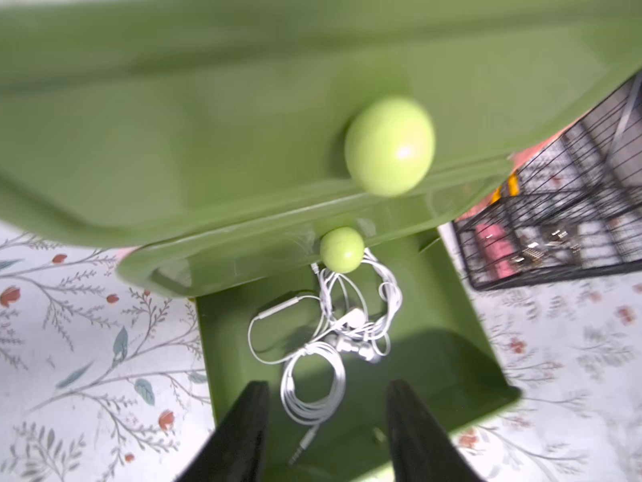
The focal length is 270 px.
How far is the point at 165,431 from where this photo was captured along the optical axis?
0.669ft

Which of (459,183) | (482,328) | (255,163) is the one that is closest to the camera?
(255,163)

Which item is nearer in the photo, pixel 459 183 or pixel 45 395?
pixel 459 183

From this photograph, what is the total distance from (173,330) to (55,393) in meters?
0.088

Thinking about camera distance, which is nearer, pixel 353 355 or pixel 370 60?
pixel 370 60

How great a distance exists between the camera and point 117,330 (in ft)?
0.738

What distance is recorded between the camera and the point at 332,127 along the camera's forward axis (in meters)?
0.069

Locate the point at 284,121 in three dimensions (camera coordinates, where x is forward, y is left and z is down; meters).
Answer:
(0.063, 0.009, -0.026)

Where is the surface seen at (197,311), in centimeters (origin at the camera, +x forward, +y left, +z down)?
(18.4, 8.3, 4.5)

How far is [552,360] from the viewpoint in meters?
0.247

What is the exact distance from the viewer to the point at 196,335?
229 millimetres

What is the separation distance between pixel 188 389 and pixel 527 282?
0.328 metres

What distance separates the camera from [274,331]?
22.6cm

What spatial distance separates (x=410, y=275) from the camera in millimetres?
251

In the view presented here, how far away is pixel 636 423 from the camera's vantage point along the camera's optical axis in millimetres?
234

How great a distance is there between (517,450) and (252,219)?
277 millimetres

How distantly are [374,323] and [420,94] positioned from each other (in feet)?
0.641

